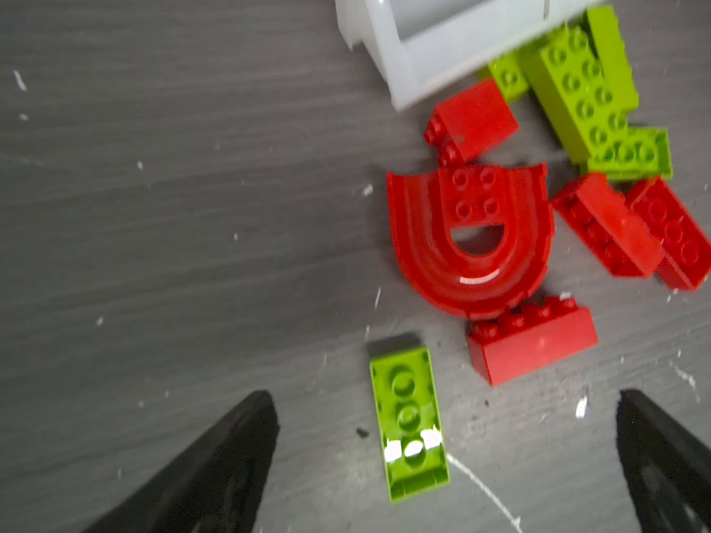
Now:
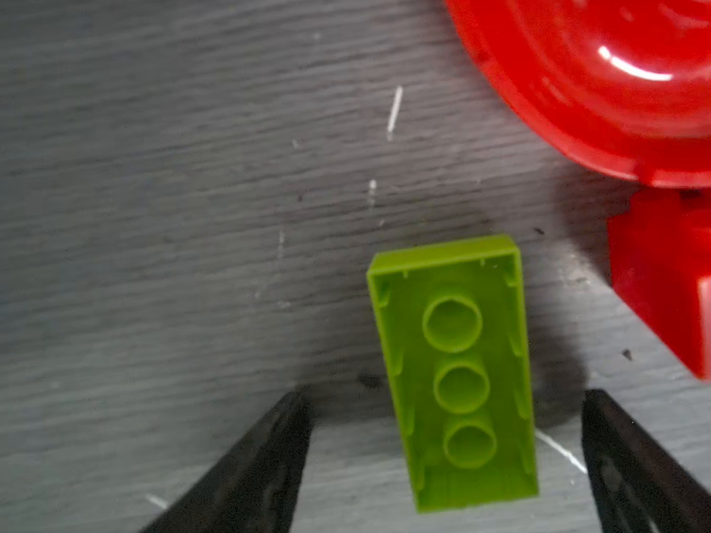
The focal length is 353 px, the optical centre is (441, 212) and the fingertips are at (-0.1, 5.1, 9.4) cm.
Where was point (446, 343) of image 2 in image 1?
[402, 396]
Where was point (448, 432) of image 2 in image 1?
[405, 449]
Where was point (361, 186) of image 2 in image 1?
[363, 330]
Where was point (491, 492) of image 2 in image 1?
[427, 483]
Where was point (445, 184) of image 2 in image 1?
[398, 327]
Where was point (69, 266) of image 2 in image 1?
[217, 381]
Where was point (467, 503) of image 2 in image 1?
[415, 490]
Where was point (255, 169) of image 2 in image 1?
[318, 326]
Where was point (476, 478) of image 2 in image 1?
[419, 478]
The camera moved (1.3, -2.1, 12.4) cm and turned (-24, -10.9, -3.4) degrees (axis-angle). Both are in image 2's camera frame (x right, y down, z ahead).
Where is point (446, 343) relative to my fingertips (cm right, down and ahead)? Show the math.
Match in image 1: (402, 396)
Lens distortion: small, but non-square pixels can throw off triangulation
Estimated depth ≈ 8.0 cm
Right of the camera ≈ 0.1 cm
Down from the camera ≈ 2.8 cm
From the fingertips = (right, down, depth) - fingertips = (0.1, 2.8, 8.0) - (-0.1, 5.1, 9.4) = (0.2, -2.3, -1.4) cm
Between the fingers? no
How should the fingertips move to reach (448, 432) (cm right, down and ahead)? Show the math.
Match in image 1: (405, 449)
Lens distortion: small, but non-square pixels can throw off triangulation
Estimated depth ≈ 8.6 cm
Right of the camera ≈ 0.2 cm
Down from the camera ≈ 5.0 cm
From the fingertips = (right, down, depth) - fingertips = (0.2, 5.0, 8.6) - (-0.1, 5.1, 9.4) = (0.3, -0.1, -0.8) cm
Between the fingers? yes
